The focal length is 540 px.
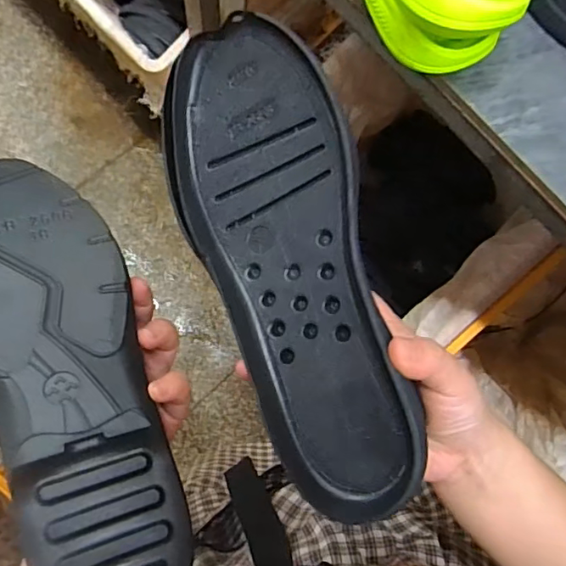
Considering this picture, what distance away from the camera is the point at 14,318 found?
0.269 metres

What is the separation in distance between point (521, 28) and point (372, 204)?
0.772 m

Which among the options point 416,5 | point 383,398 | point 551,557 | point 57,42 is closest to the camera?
point 383,398

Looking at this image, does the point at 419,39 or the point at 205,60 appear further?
the point at 419,39

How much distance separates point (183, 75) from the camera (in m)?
0.310

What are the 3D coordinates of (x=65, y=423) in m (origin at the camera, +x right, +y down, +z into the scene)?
(-0.106, 0.069, 0.256)

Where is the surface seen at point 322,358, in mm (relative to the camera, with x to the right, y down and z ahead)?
(21, 41, 287)

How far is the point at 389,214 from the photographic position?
50.00 inches

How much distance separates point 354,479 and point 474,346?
96.9cm

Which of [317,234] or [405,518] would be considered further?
[405,518]

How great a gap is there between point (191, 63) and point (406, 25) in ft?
0.688

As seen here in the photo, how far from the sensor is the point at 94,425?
0.850ft

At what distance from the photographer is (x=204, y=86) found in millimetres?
315

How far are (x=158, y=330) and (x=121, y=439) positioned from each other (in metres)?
0.066

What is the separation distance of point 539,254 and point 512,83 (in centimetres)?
45.1

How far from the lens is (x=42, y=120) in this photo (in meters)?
1.455

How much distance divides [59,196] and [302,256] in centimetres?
13.9

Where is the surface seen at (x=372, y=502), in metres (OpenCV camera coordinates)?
(0.045, 0.110, 0.259)

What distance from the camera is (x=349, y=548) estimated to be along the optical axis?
386 mm

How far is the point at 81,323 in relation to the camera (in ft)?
0.909

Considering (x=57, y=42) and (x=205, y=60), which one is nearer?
(x=205, y=60)

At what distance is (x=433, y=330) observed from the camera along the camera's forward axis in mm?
881

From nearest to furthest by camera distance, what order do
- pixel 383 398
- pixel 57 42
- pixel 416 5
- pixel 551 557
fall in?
pixel 383 398 → pixel 551 557 → pixel 416 5 → pixel 57 42
